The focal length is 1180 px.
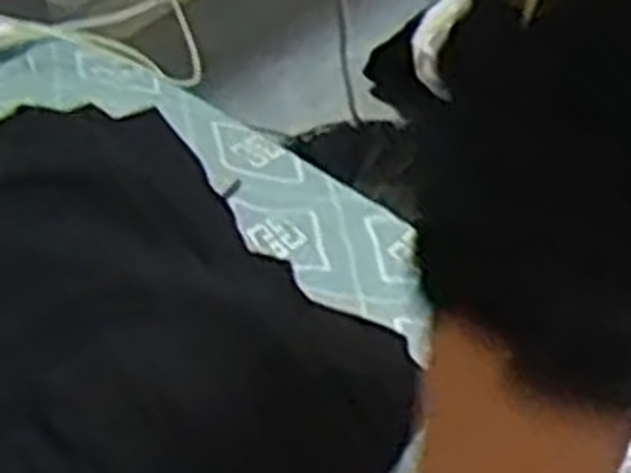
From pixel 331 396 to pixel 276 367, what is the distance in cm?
2.7

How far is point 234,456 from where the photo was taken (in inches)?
19.20

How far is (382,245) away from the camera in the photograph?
0.72 metres

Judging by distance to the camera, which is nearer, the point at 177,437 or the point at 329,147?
the point at 177,437

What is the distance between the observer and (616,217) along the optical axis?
82.7 cm

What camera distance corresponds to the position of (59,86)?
818mm

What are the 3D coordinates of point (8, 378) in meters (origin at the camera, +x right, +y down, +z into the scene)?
(-0.126, 0.059, 0.478)

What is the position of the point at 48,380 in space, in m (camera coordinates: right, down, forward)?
(-0.111, 0.060, 0.482)

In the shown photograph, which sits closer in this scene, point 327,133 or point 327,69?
point 327,133

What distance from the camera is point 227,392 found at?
0.50 meters

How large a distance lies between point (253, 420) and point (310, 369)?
0.04 meters

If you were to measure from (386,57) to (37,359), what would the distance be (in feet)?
3.98

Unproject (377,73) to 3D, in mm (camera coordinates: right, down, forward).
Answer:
(84, -224, 1639)

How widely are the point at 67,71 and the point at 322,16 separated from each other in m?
0.83

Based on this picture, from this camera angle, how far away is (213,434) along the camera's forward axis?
19.29 inches

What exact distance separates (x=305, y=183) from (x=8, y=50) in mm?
245

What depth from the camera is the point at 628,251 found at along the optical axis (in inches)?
32.95

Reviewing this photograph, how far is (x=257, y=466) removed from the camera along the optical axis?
48.9 centimetres

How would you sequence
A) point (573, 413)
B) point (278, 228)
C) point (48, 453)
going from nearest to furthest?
1. point (573, 413)
2. point (48, 453)
3. point (278, 228)

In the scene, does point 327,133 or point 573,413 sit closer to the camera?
point 573,413

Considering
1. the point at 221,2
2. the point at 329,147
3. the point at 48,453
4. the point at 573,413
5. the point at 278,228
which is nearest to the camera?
the point at 573,413

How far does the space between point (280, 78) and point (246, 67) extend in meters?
0.05

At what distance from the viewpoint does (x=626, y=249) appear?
2.744ft
